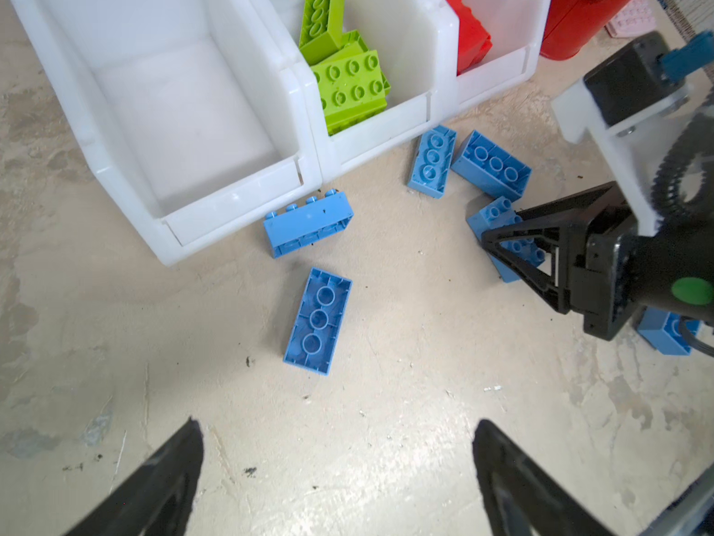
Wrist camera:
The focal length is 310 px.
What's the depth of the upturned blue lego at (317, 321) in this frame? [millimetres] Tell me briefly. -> The upturned blue lego at (317, 321) sits about 217 mm away.
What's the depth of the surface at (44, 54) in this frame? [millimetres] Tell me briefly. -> The surface at (44, 54) sits about 148 mm away.
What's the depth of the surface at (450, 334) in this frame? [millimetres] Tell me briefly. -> The surface at (450, 334) sits about 258 mm away.
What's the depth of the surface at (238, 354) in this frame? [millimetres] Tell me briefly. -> The surface at (238, 354) sits about 215 mm away.
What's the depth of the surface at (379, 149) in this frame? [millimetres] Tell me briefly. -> The surface at (379, 149) sits about 239 mm away.
